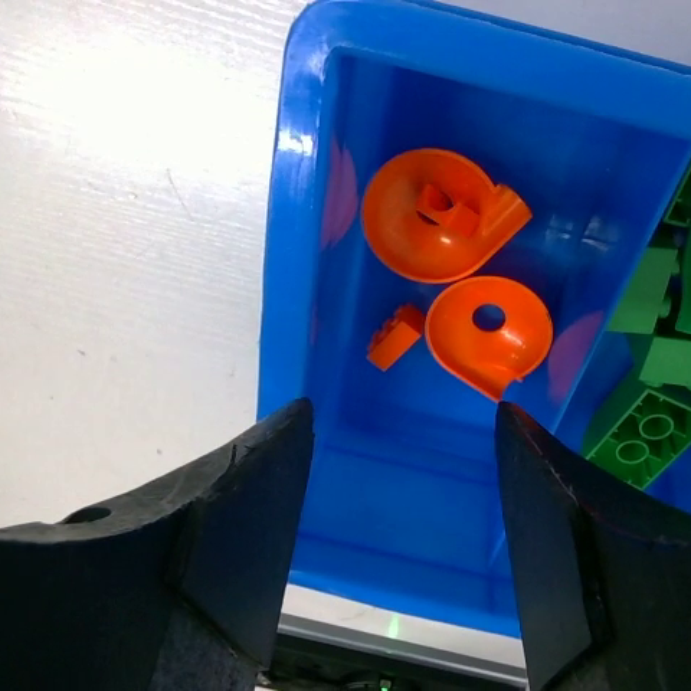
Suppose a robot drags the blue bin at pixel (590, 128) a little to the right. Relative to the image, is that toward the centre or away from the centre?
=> away from the centre
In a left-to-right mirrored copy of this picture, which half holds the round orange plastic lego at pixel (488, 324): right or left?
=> left
